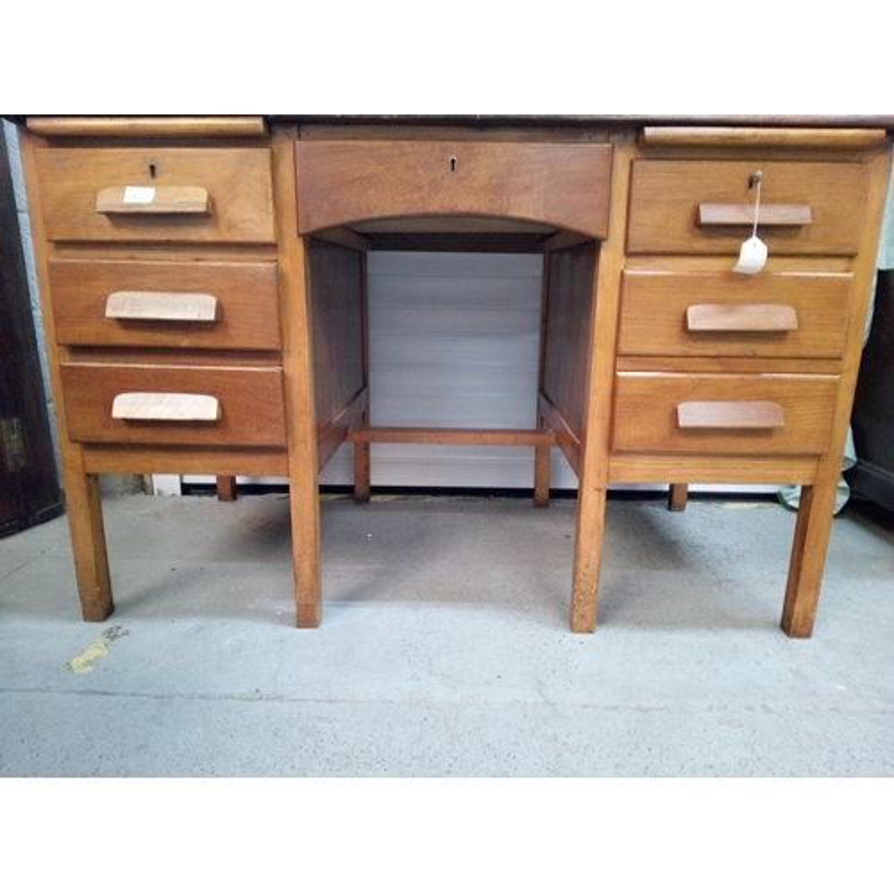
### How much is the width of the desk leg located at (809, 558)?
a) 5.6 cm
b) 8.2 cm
a)

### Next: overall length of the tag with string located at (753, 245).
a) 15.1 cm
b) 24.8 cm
a)

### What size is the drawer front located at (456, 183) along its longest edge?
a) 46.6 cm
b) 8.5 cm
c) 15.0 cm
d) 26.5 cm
a)

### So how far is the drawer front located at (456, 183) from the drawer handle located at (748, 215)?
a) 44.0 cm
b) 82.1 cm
a)

